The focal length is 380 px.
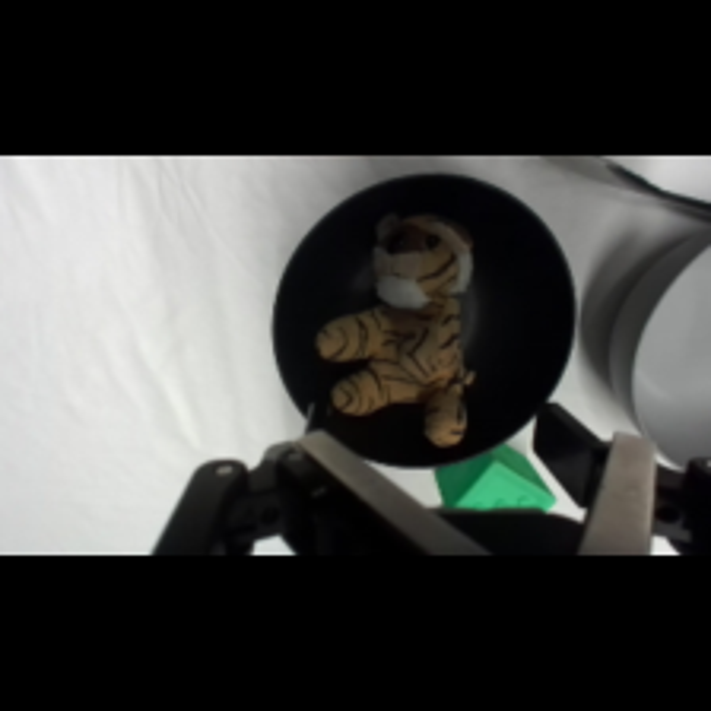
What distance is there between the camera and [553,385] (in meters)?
0.23

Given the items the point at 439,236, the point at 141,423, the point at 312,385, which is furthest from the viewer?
the point at 141,423

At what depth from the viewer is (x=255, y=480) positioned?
4.10 inches

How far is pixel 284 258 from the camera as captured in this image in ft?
0.88

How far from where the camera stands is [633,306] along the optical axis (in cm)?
24.3

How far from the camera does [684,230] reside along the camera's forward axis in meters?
0.26

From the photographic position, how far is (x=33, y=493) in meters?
0.33

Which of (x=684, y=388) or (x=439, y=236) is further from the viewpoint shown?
(x=684, y=388)

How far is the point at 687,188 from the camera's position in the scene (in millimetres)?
251

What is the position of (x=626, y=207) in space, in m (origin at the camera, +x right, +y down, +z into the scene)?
(0.180, -0.102, 0.255)

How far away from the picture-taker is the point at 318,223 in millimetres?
201

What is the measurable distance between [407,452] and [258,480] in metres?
0.16

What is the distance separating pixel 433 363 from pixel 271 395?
135mm

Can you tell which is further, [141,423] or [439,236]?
[141,423]

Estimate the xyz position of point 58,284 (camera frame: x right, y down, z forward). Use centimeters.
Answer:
(-21.4, -5.5, 27.5)

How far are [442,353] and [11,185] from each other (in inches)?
12.01

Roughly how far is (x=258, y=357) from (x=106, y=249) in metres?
0.13

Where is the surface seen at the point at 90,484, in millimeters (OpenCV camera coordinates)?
(-224, 105, 323)

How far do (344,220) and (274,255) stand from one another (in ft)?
0.25

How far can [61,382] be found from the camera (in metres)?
0.30

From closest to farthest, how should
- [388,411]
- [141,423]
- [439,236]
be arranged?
[439,236], [388,411], [141,423]

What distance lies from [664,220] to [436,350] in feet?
0.61

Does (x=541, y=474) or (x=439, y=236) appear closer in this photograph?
(x=439, y=236)
